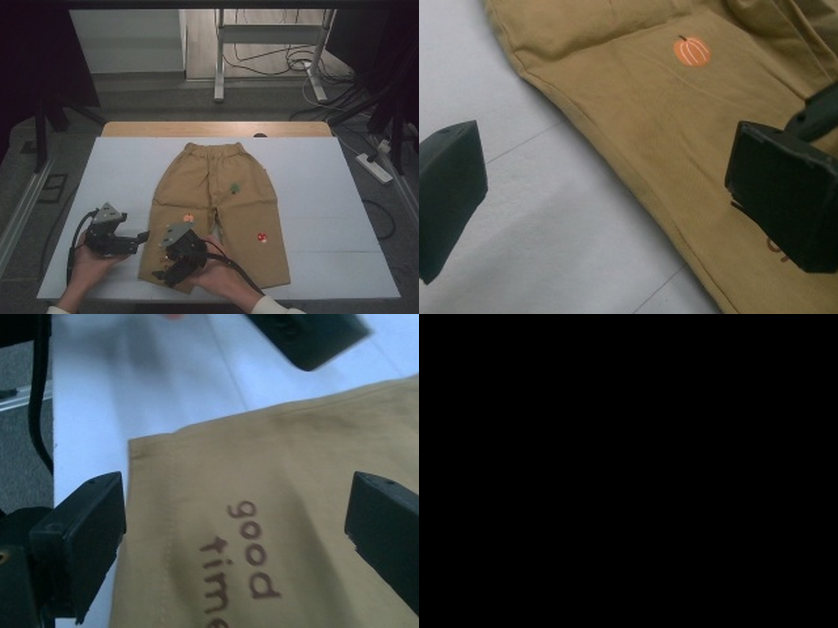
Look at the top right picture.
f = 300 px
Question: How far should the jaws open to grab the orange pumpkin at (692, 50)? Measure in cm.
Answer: 2.4 cm, roughly.

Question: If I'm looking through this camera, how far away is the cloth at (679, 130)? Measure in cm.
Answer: About 16.6 cm.

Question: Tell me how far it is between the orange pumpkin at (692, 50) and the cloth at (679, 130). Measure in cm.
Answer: That's roughly 6.6 cm.

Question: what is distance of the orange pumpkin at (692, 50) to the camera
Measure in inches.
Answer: Depth: 7.7 in.

